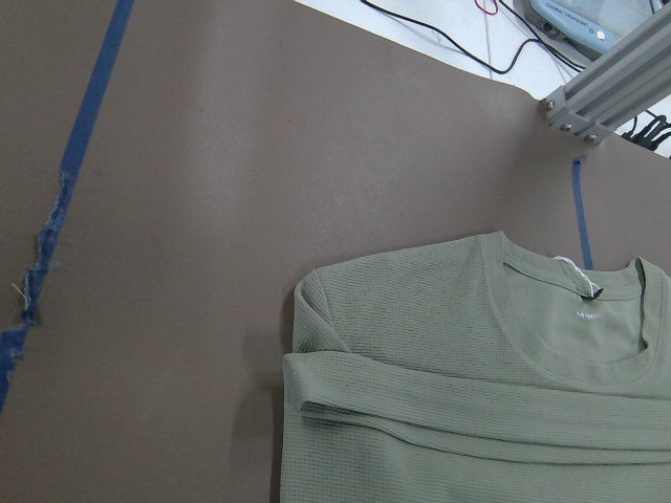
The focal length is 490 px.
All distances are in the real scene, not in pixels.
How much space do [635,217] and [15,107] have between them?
51.4cm

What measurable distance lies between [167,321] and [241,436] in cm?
7.3

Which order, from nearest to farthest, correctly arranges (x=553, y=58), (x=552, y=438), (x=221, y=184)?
(x=221, y=184)
(x=552, y=438)
(x=553, y=58)

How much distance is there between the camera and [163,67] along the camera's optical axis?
31.8cm

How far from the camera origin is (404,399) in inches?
11.94

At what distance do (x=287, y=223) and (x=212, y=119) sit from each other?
0.085 meters

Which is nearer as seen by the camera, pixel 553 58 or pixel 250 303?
pixel 250 303

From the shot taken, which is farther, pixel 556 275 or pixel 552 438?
pixel 556 275

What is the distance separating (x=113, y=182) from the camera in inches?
10.95

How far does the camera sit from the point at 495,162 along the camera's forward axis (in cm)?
41.8

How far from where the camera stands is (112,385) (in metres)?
0.242

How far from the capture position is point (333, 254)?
12.63 inches

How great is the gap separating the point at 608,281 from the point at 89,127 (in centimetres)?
41.7

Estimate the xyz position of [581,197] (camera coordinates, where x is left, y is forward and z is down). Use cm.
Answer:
(-22.6, 45.0, -5.3)

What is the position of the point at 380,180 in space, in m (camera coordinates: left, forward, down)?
(-0.032, 0.358, -0.054)

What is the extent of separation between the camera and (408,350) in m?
0.317

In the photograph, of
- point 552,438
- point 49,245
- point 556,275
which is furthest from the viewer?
point 556,275

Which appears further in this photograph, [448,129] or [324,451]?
[448,129]

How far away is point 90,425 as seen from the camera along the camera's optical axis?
0.760 feet

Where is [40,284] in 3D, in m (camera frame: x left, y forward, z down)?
(0.148, 0.244, 0.015)

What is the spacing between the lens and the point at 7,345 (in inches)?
9.03

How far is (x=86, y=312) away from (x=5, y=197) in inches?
2.93

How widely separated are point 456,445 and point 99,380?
211mm
